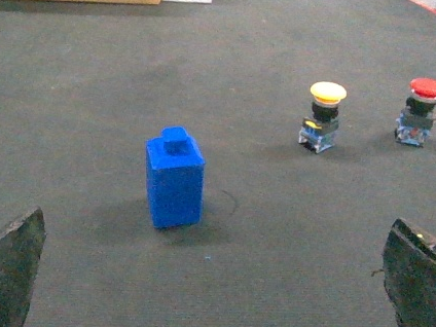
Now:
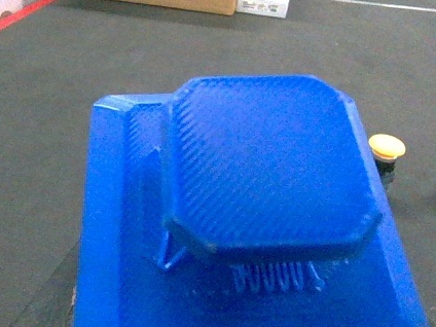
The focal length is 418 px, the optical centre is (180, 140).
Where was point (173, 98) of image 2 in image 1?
moved
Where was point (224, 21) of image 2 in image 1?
[152, 9]
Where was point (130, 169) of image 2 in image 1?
moved
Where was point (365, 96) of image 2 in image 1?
[298, 62]
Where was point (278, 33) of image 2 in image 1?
[206, 16]
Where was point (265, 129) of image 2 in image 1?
moved
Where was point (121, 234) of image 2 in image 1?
moved
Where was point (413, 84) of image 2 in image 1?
[340, 48]
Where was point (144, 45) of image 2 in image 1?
[71, 38]
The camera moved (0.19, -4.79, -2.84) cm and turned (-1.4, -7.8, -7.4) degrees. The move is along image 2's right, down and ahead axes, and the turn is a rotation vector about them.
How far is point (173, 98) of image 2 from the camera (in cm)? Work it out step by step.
Same point in image 1: it moved, so can't triangulate
Depth ≈ 6.7 cm
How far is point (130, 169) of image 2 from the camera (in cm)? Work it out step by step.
Same point in image 1: it moved, so can't triangulate
Depth ≈ 6.9 cm
